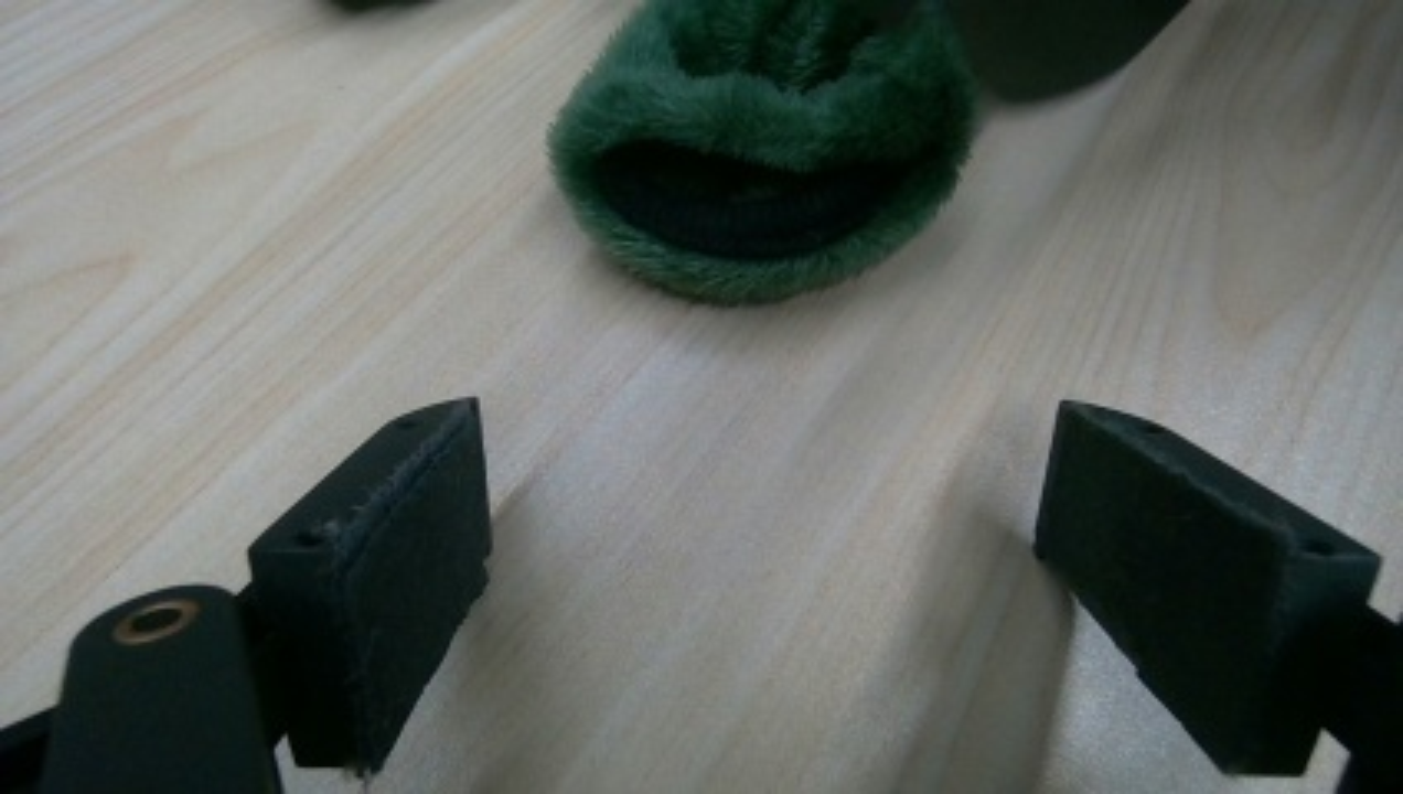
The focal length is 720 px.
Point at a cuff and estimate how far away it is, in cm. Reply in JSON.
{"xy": [762, 140], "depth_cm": 10.8}
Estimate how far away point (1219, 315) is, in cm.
12.3
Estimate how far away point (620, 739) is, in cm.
9.1
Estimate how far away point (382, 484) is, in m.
0.067
